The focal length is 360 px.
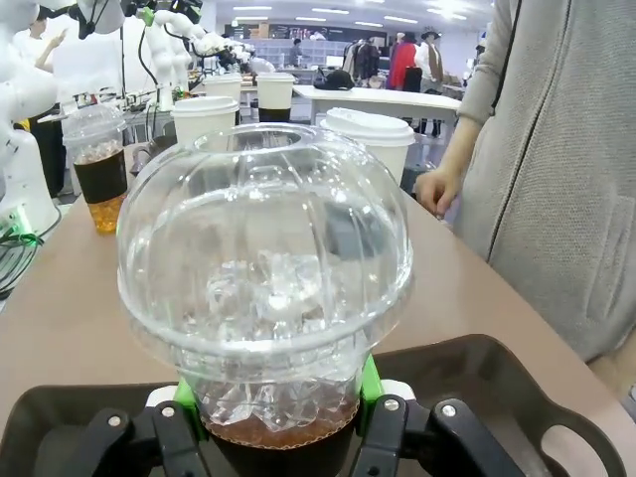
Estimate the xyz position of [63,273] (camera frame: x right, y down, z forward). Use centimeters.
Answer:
(-31.6, 3.2, 36.5)

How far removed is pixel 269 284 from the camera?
0.297 ft

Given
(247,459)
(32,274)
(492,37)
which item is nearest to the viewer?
(247,459)

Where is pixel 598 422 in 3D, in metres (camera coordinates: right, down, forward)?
(0.237, 0.148, 0.210)

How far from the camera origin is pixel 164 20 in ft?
6.282

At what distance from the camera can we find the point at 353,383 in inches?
4.33

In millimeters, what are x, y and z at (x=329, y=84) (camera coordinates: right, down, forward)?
(68, -1010, 2080)

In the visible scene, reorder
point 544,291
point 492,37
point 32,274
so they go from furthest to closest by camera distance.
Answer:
1. point 492,37
2. point 544,291
3. point 32,274

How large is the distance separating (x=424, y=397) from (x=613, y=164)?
13.24 inches

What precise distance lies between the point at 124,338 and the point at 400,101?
79.32 inches

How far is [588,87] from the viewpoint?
301mm

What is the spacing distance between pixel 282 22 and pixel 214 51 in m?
4.116

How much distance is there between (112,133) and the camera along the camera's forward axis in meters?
0.388

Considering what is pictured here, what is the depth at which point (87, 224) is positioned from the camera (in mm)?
475

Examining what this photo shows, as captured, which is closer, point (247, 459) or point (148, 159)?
point (247, 459)

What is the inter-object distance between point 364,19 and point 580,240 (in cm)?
641.8

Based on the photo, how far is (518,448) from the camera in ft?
0.668

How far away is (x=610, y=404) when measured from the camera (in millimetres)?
223

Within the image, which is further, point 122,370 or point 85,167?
point 85,167

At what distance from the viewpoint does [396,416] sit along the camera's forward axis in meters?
0.100

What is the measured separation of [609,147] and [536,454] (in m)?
0.336

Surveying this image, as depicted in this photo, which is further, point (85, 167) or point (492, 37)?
point (492, 37)

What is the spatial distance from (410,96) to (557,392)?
2302mm
